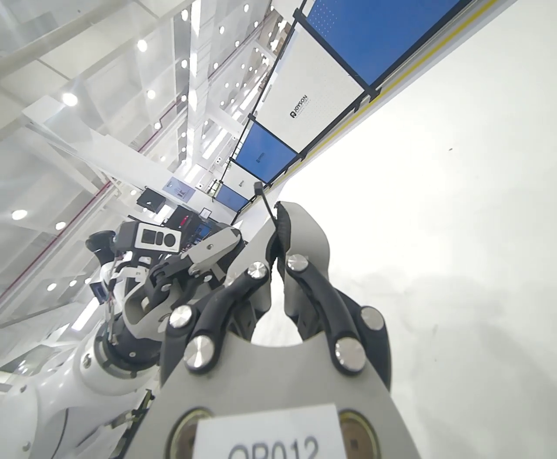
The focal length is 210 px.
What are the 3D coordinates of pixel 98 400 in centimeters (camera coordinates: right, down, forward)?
(-16.6, 16.5, 17.2)

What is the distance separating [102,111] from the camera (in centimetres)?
390.8

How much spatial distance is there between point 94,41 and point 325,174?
532.2 cm

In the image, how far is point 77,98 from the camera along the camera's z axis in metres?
3.45

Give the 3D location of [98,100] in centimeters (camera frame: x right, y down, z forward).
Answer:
(-363.2, -233.1, 378.5)

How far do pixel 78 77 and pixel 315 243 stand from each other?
5286 mm

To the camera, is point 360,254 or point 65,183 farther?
point 65,183

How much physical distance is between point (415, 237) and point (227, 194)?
4579 mm

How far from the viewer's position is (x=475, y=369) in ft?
0.36

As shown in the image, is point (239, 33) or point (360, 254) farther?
point (239, 33)

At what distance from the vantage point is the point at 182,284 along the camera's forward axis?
0.545ft

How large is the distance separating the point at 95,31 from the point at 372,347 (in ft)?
18.63

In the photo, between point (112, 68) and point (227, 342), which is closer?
point (227, 342)

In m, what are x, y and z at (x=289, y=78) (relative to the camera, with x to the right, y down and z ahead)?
(0.085, -1.576, 2.201)

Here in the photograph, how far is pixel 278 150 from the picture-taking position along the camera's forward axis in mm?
3054

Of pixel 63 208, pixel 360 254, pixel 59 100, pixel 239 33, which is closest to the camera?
pixel 360 254

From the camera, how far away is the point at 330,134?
2561 millimetres

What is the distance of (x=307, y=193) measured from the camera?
1.624ft

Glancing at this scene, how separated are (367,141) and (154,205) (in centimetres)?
469.1

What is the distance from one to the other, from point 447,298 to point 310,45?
8.073 ft

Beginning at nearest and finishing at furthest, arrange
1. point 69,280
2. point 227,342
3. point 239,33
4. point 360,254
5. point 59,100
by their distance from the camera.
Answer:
point 227,342, point 360,254, point 59,100, point 69,280, point 239,33

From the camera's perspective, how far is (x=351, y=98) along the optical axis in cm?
214.3

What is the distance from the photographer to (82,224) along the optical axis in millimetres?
4467
